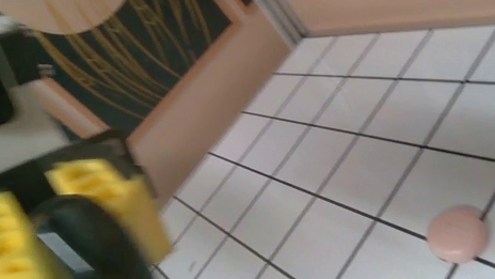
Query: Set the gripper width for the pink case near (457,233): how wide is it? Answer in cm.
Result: 5.1 cm
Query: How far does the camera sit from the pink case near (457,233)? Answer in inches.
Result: 14.2 in
